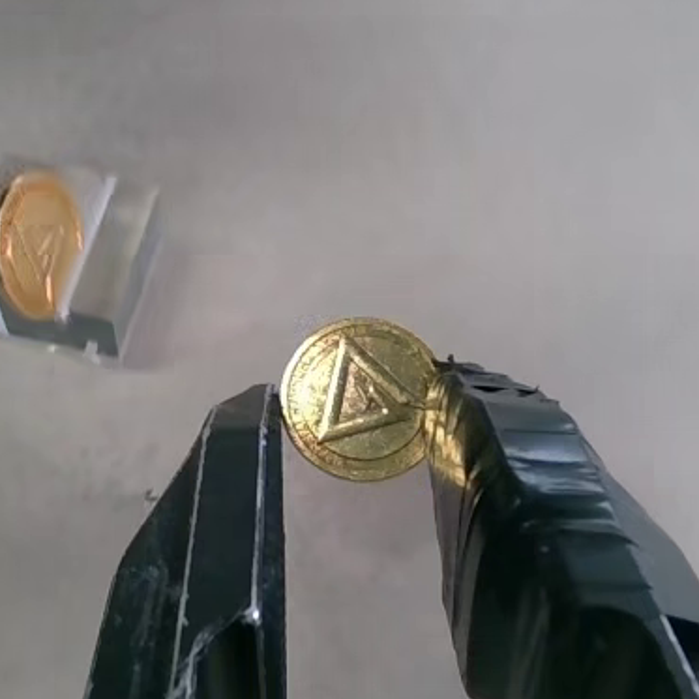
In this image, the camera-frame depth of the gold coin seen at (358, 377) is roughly 9.9 centimetres.
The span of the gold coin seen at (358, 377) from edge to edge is 1.9 centimetres.
